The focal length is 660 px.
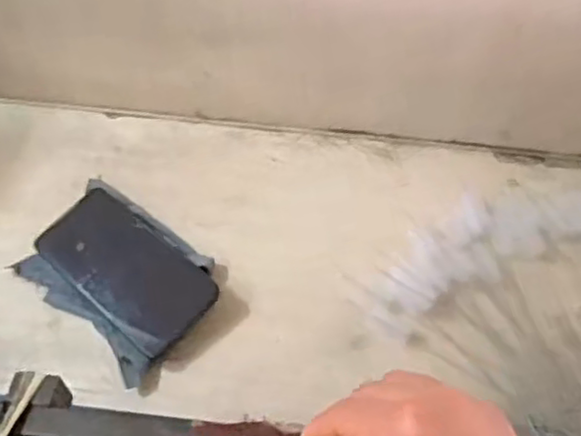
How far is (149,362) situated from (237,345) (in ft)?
0.232

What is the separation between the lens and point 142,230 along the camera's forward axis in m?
0.578

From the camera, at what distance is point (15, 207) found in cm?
61.7

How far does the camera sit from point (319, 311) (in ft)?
1.837

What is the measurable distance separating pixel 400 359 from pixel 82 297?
0.869 feet

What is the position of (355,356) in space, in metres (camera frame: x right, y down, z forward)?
(0.053, 0.111, 0.543)

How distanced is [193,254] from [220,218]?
0.185 feet

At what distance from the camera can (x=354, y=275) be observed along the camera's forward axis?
566 mm

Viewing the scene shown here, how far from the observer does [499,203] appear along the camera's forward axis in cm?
61.0

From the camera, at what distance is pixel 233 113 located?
0.667 metres

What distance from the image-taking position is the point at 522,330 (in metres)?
0.553

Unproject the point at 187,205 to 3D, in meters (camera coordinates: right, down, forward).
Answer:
(-0.096, -0.012, 0.624)

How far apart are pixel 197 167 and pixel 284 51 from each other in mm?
143

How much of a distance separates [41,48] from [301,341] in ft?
1.241

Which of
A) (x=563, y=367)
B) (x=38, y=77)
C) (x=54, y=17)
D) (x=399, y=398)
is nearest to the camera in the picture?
(x=399, y=398)

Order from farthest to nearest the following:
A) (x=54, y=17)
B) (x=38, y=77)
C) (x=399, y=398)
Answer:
(x=38, y=77)
(x=54, y=17)
(x=399, y=398)

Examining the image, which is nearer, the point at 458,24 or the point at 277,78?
the point at 458,24

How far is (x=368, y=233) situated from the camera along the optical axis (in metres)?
0.588

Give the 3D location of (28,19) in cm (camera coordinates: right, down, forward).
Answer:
(-24.8, -18.8, 62.1)

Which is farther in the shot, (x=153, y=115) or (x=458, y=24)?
(x=153, y=115)

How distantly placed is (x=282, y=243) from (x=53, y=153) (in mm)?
252

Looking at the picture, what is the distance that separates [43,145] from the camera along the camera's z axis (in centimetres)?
66.6

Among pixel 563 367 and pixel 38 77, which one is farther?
pixel 38 77
